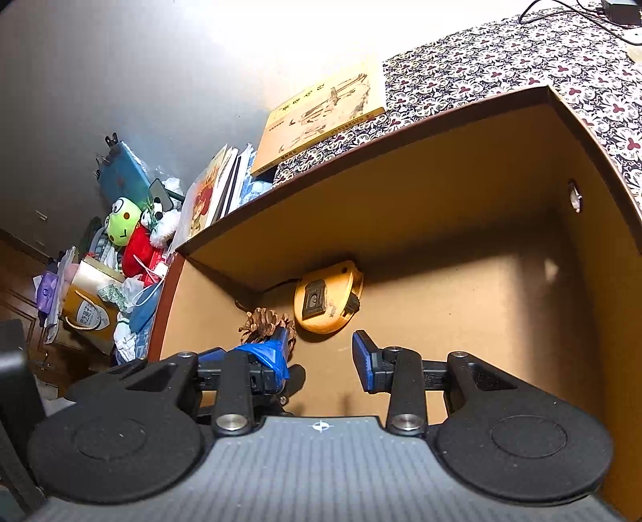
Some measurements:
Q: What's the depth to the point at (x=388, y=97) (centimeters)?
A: 34.9cm
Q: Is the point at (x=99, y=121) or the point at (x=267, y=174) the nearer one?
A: The point at (x=267, y=174)
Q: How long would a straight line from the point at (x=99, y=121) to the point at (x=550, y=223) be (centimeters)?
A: 90.2cm
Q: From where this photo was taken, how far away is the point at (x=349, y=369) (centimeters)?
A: 21.9cm
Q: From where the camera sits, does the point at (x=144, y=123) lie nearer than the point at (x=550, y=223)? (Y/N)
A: N
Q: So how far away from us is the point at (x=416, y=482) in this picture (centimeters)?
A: 4.0cm
